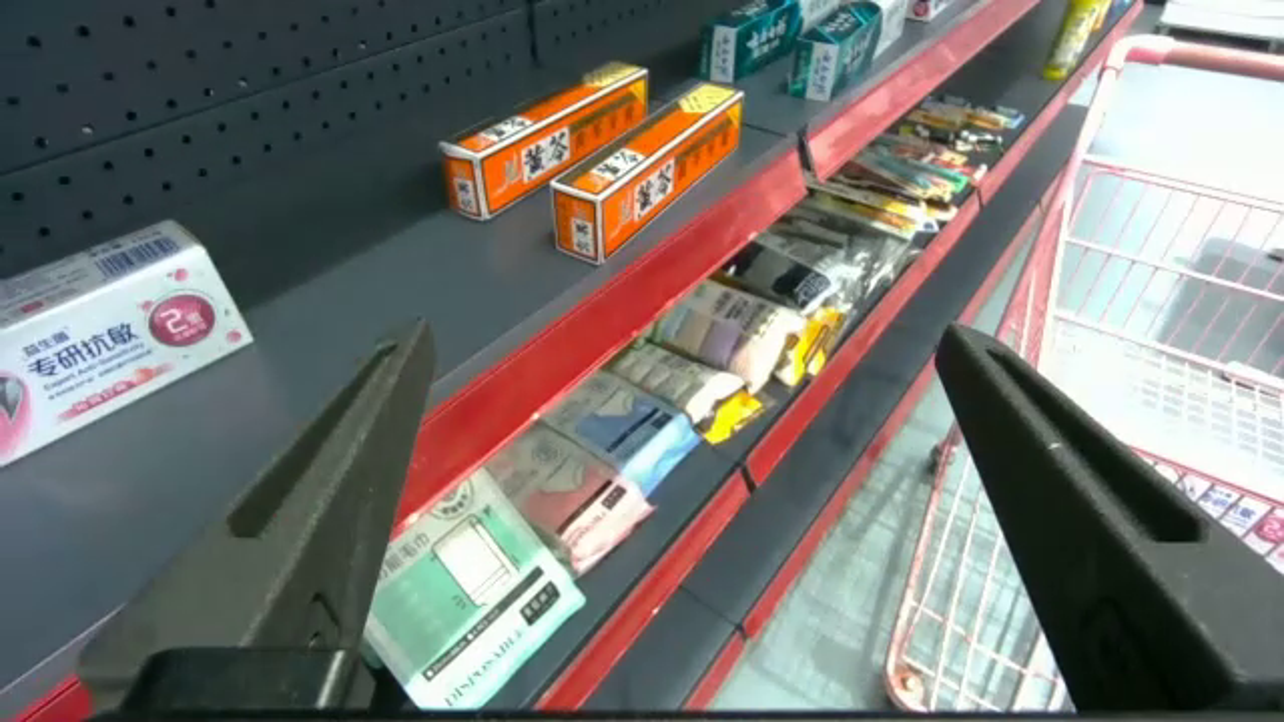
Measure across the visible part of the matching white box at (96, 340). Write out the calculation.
Physical size ~ 7.3 cm
Edge pixels: (56, 260), (128, 404)
Size in pixels = sqrt((128 - 56)**2 + (404 - 260)**2) = 161 px
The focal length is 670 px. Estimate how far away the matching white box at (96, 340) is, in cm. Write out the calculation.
Depth = focal length * physical size / size in pixels = 670 * 7.3 / 161 = 30.4 cm
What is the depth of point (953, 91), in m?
1.557
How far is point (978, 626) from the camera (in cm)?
117.3
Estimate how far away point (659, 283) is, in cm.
41.4
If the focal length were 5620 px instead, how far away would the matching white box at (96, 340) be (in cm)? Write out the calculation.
Depth = focal length * physical size / size in pixels = 5620 * 7.3 / 161 = 254.8 cm
